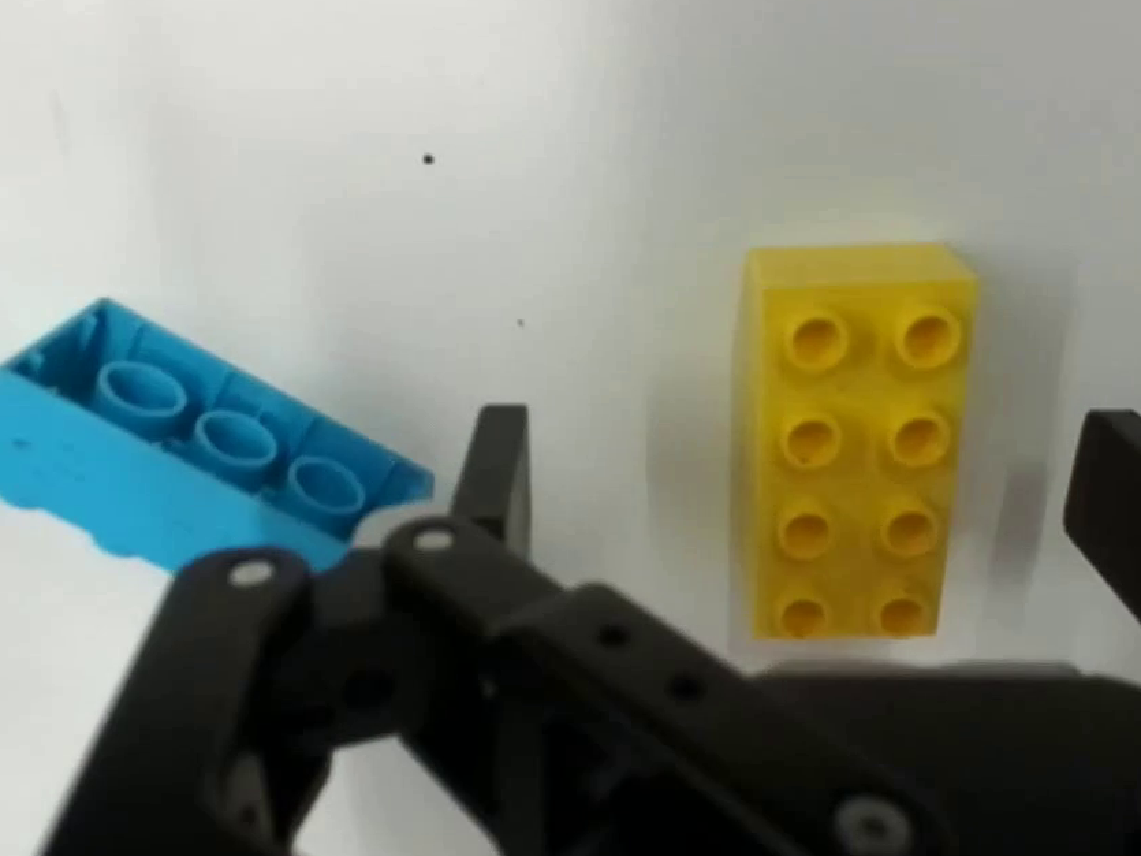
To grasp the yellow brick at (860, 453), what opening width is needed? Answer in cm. Approximately 3.3 centimeters.
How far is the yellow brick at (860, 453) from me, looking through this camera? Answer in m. Looks like 0.156 meters.
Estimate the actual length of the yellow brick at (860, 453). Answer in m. Probably 0.066 meters.
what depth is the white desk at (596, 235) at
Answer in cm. 16.5 centimeters or so.
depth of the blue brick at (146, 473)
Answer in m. The depth is 0.149 meters.
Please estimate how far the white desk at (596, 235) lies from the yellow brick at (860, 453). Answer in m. 0.055 meters
